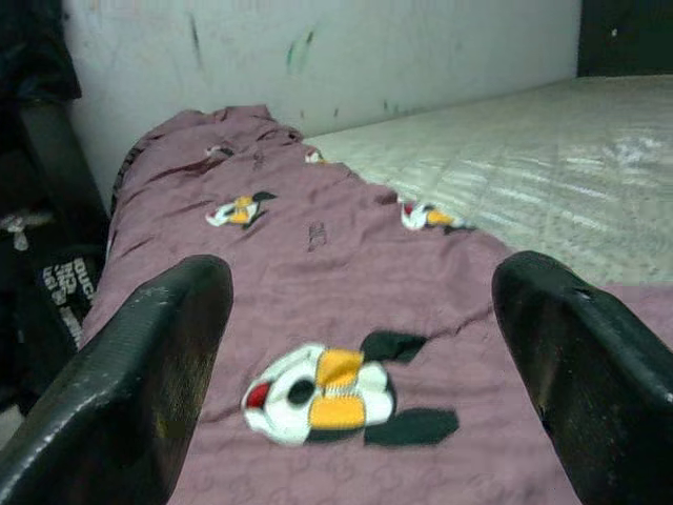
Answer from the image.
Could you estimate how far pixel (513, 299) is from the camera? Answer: 9.2 cm
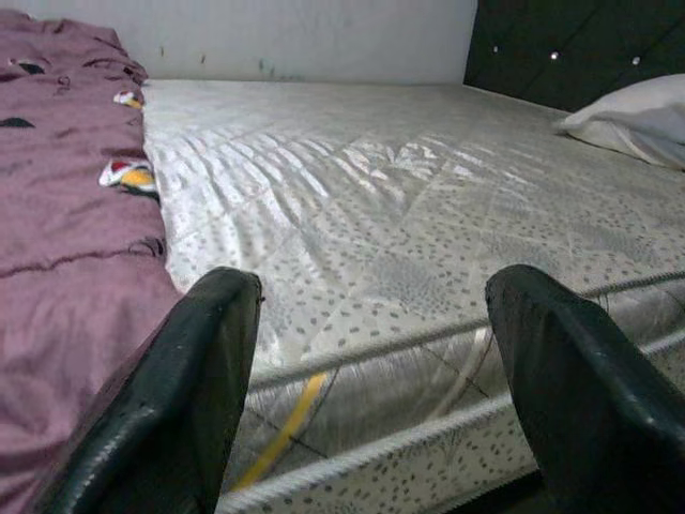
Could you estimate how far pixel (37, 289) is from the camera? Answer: 30.4 cm
